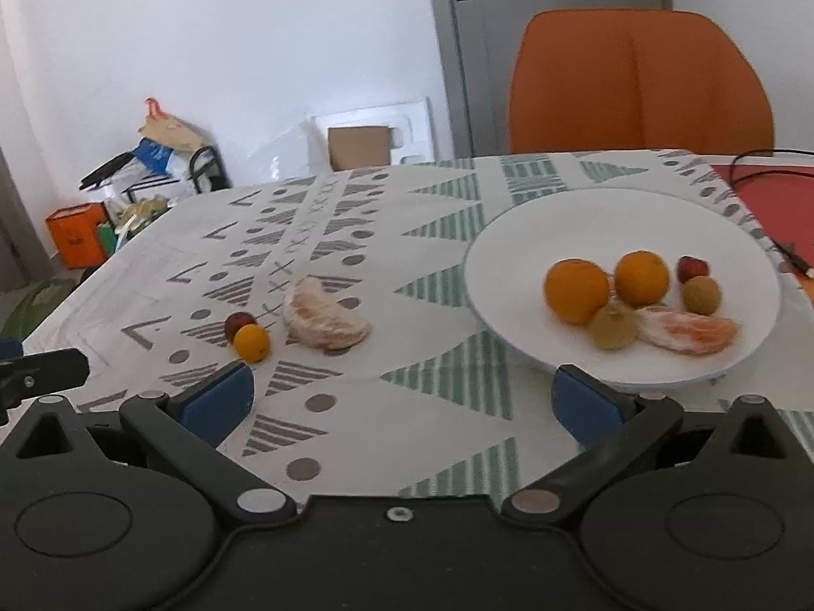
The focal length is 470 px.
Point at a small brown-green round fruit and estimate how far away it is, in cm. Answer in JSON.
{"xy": [613, 326], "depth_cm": 23.7}
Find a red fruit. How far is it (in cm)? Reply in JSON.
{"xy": [686, 269], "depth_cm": 26.5}
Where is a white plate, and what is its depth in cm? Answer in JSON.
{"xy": [589, 224], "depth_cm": 33.4}
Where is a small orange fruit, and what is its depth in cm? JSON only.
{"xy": [575, 289], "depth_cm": 25.8}
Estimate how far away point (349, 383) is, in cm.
27.2
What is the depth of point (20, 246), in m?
2.099
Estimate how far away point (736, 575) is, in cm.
3.4
